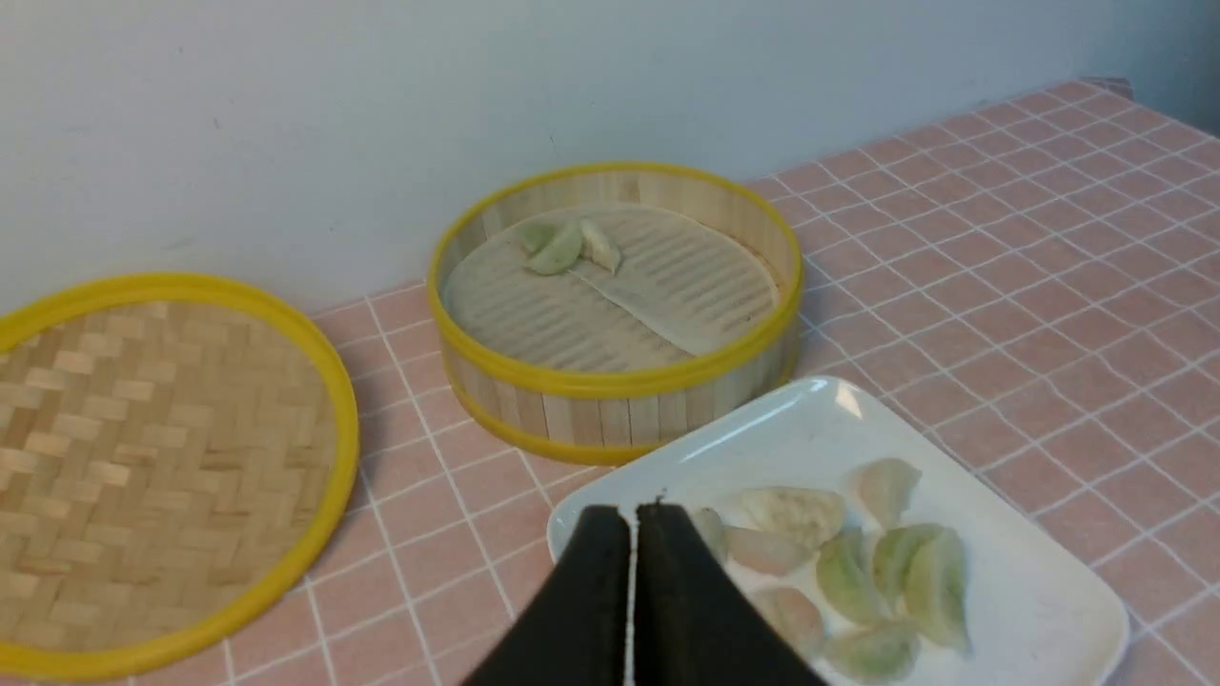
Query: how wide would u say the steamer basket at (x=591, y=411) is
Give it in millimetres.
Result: 246
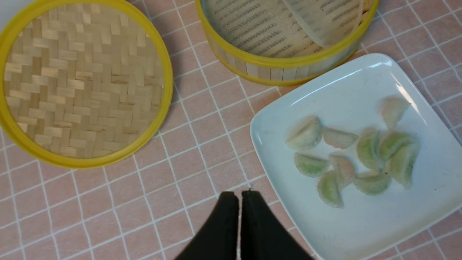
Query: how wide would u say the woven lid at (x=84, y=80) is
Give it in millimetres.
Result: 233
